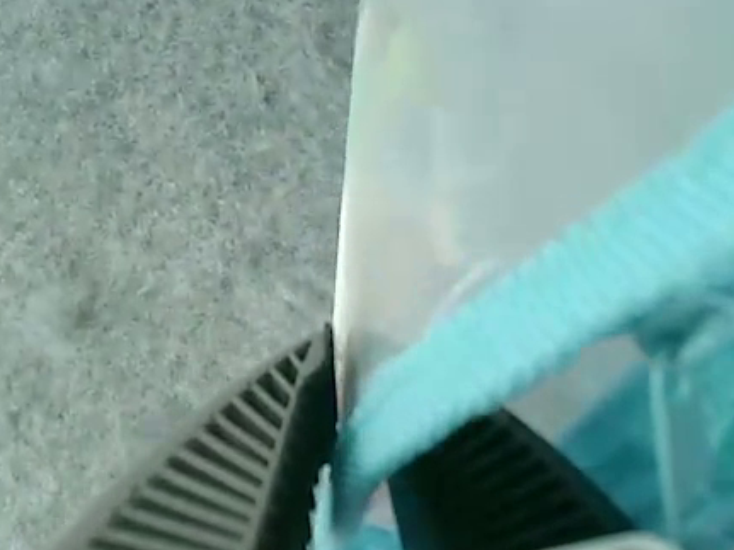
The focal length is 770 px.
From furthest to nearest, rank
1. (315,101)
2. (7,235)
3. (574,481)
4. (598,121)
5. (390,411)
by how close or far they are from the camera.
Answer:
(7,235)
(315,101)
(598,121)
(390,411)
(574,481)

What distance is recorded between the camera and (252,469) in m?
0.095

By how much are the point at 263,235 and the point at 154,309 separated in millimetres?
49

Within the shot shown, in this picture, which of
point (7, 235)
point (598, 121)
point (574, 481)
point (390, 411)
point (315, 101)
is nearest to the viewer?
point (574, 481)

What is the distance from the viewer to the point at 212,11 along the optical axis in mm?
267

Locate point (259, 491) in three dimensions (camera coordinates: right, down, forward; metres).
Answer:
(-0.012, 0.025, 0.092)

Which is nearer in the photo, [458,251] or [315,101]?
[458,251]

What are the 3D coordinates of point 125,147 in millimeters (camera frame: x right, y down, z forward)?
(-87, -46, 280)

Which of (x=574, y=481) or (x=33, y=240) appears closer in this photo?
(x=574, y=481)

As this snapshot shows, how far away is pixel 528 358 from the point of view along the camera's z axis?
103 mm

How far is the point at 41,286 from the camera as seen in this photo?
294 millimetres

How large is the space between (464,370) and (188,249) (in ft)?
0.599

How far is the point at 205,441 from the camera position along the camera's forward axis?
0.321 feet

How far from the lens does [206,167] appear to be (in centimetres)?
26.8

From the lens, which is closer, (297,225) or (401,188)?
(401,188)

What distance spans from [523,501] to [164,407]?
206 millimetres

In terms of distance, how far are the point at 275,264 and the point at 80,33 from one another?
118 millimetres

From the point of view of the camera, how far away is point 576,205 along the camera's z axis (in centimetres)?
18.7

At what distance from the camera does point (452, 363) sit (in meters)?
0.107

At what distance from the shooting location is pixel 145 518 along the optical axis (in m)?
0.087

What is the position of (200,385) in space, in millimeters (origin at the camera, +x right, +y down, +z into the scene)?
(-57, 37, 269)

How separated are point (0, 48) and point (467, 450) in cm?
27.6

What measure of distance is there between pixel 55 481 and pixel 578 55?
23.4 centimetres
